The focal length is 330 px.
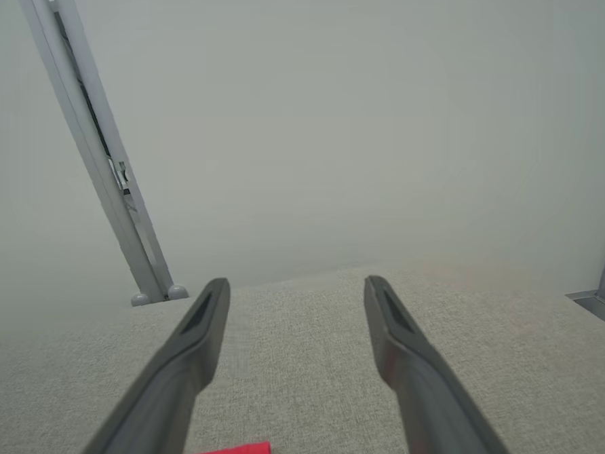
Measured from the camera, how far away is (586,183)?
2.221ft

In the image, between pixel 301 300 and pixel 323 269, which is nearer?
pixel 301 300

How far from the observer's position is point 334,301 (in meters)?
0.349

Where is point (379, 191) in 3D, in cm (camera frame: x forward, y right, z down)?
(65.8, 14.7, -6.7)

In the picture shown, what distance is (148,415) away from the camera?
2.33 inches

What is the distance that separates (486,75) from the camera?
59.5 cm

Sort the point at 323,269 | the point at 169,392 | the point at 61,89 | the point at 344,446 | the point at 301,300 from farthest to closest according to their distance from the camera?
the point at 323,269 → the point at 61,89 → the point at 301,300 → the point at 344,446 → the point at 169,392

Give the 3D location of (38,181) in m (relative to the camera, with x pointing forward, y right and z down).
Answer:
(0.592, -0.479, -0.083)

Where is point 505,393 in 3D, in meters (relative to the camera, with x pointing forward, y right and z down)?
(0.220, 0.139, 0.113)

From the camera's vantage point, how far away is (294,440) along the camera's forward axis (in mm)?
198

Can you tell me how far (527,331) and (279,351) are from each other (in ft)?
0.694

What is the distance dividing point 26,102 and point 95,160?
0.134 metres

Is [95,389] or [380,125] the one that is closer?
[95,389]

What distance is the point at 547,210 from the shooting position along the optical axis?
2.277 ft

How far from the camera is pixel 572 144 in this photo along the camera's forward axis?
64.7cm

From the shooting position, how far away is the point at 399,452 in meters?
0.186

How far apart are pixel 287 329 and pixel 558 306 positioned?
0.838 feet

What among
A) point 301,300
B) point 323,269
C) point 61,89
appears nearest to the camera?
point 301,300

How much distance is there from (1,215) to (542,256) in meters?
1.105

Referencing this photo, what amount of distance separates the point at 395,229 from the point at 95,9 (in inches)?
24.86

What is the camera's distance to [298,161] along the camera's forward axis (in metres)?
0.628

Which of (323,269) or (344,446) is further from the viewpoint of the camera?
(323,269)

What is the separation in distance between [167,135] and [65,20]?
0.725ft
